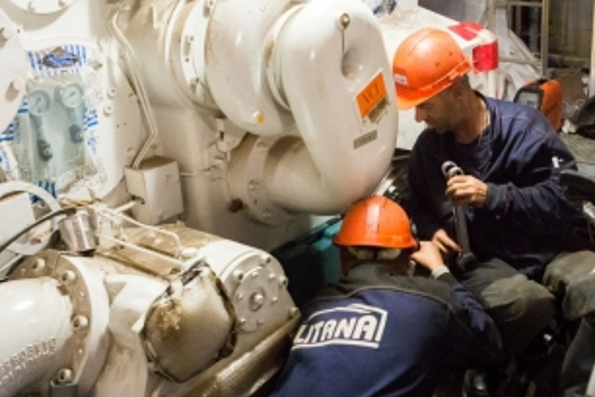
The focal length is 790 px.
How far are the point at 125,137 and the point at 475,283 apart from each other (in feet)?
4.73

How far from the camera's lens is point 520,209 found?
121 inches

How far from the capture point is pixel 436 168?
3.39 meters

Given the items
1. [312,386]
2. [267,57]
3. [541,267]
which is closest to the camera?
[312,386]

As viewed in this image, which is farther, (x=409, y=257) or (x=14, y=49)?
(x=409, y=257)

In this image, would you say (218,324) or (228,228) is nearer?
(218,324)

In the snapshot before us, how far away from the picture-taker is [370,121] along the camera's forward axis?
9.42 feet

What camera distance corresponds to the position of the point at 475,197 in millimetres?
3010

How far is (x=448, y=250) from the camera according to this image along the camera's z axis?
3143 mm

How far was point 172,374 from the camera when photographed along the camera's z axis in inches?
89.5

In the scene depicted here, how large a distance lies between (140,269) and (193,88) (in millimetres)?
708

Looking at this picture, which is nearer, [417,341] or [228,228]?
[417,341]

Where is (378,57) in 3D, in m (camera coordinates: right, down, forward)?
(0.29, -0.51, 2.83)

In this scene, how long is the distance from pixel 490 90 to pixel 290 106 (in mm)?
1802

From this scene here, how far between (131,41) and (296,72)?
69cm

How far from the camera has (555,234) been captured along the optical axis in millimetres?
3184

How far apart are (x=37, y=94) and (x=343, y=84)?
3.28 feet

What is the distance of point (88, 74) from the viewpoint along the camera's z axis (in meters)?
2.86

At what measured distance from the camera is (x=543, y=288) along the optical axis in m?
2.91

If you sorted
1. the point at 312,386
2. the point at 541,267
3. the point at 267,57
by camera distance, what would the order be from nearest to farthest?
the point at 312,386, the point at 267,57, the point at 541,267

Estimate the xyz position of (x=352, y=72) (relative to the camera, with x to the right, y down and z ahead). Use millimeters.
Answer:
(198, -445, 2778)

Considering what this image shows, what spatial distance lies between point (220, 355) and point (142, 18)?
1.26m

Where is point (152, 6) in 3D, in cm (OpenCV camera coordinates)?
(-51, -69, 290)
